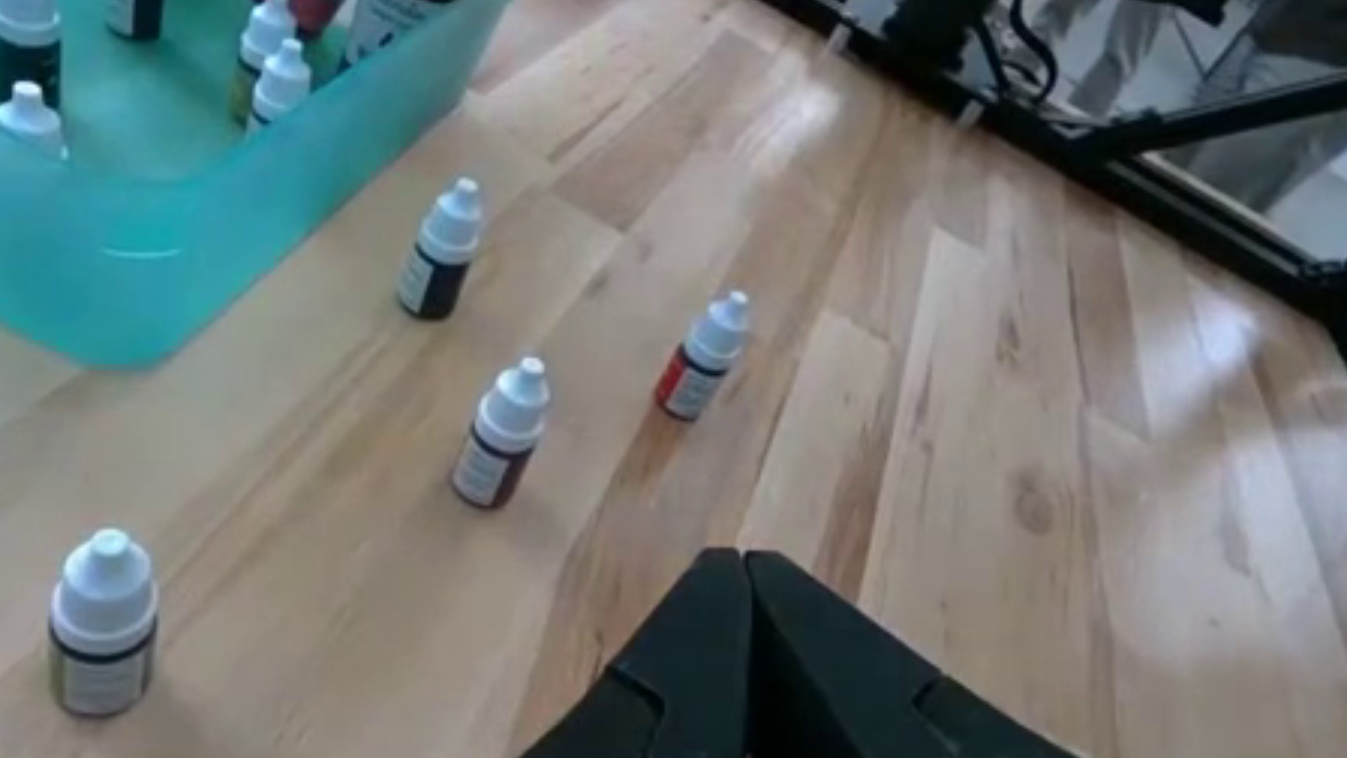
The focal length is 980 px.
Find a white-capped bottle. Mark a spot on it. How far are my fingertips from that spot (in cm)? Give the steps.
Where the fingertips would meet: at (757, 604), depth ≈ 11.0 cm
White-capped bottle: at (708, 350), depth ≈ 32.7 cm
Ahead = object depth − fingertip depth = 32.7 − 11.0 = 21.7 cm
Right of the fingertips ≈ 0.4 cm
Down from the fingertips ≈ -4.7 cm
Distance = √(ahead² + right² + down²) = √(21.7² + 0.4² + (-4.7)²) = 22.2 cm
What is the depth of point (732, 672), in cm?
7.5
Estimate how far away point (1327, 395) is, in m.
0.626
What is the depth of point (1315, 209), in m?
0.775
